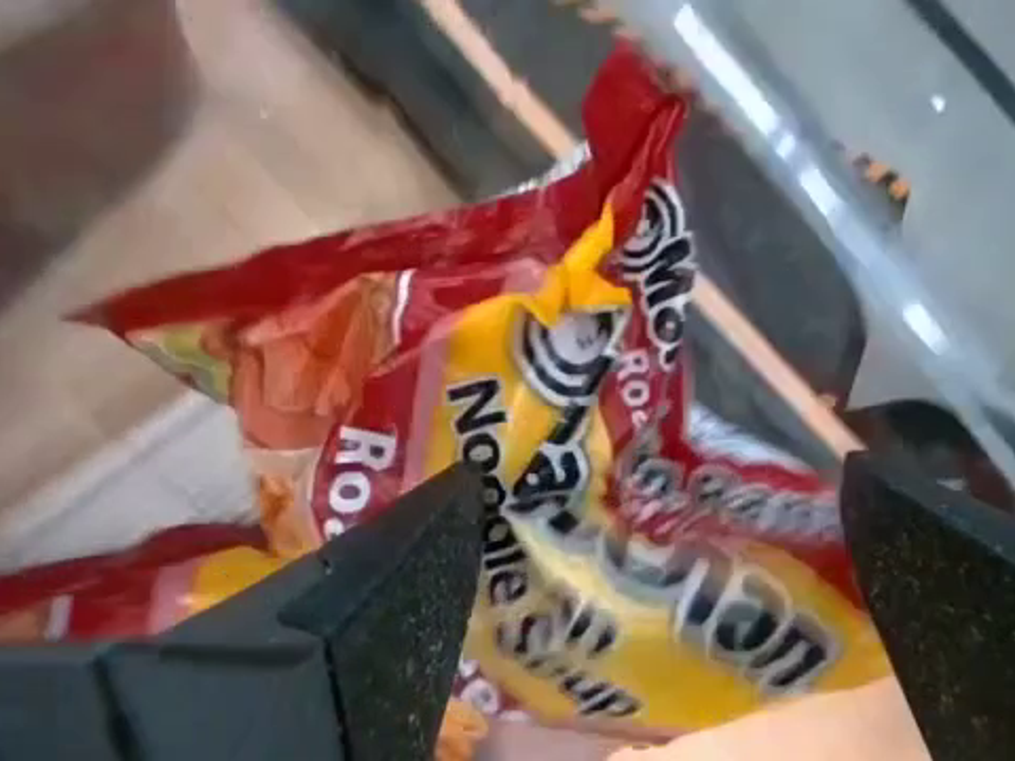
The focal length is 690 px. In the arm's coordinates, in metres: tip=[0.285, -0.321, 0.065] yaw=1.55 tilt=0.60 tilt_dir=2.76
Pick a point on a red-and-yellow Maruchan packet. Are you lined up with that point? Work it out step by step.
Red-and-yellow Maruchan packet: pixel (559, 423)
Going straight down, the gripper lands at: (650, 494)
Offset right in the picture: about -0.015 m
Offset up in the picture: about 0.011 m
Picture right, in the arm's axes = (cos(yaw), sin(yaw)) = (cos(1.55), sin(1.55)) = (0.021, 1.000)
Picture up, in the arm's axes = (-sin(yaw), cos(yaw)) = (-1.000, 0.021)
Move = offset right * picture right + offset up * picture up = -0.015 * (0.021, 1.000) + 0.011 * (-1.000, 0.021) = (-0.011, -0.015) m
New position = tip + move = (0.285, -0.321) + (-0.011, -0.015) = (0.274, -0.336) m
Distance to move = sqrt((-0.011)^2 + (-0.015)^2) = 0.019 m
Lined up (within 0.02 m)? 0.019 < 0.02, so yes
